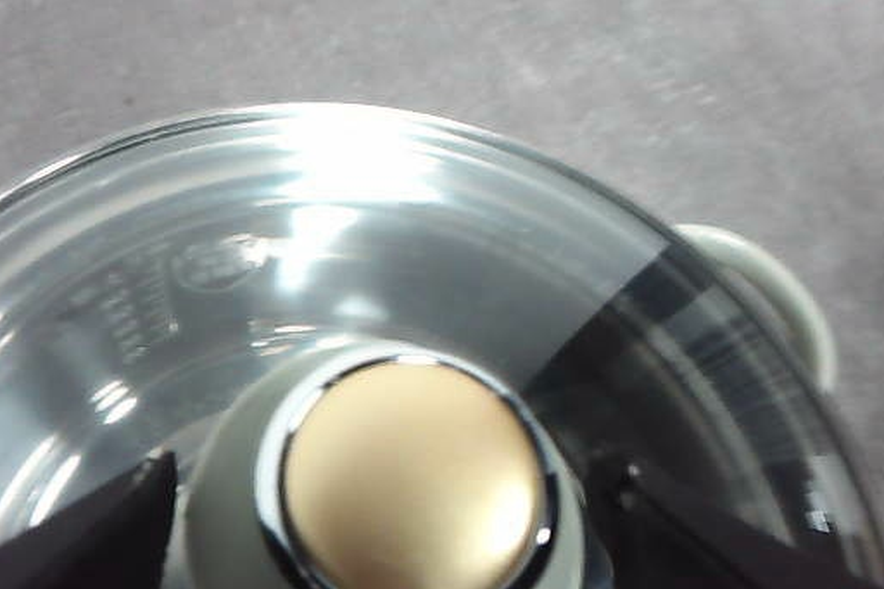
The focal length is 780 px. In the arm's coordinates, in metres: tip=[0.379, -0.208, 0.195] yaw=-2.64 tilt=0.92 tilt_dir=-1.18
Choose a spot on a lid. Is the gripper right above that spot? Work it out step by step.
Lid: at (88, 323)
Where the gripper would land: (384, 474)
Gap right in the image ≈ -0.073 m
Gap up in the image ≈ 0.065 m
Image right, in the arm's axes = (cos(yaw), sin(yaw)) = (cos(-2.64), sin(-2.64)) = (-0.877, -0.481)
Image up, in the arm's axes = (-sin(yaw), cos(yaw)) = (0.481, -0.877)
Move = gap right × image right + gap up × image up = -0.073 × (-0.877, -0.481) + 0.065 × (0.481, -0.877) = (0.095, -0.022) m
Goal = tip + move = (0.379, -0.208) + (0.095, -0.022) = (0.474, -0.230) m
Length of the move = √(0.095² + (-0.022)²) = 0.098 m
Lined up (within 0.02 m)? 0.098 ≥ 0.02, so no
